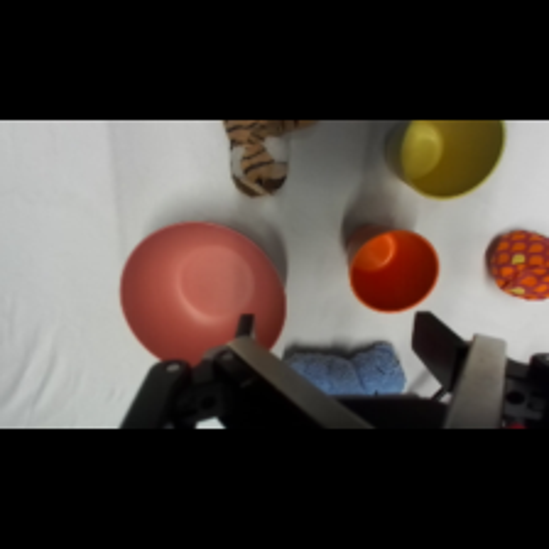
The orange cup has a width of 9.0 cm.
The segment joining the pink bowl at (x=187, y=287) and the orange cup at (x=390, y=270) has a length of 23.5 cm.
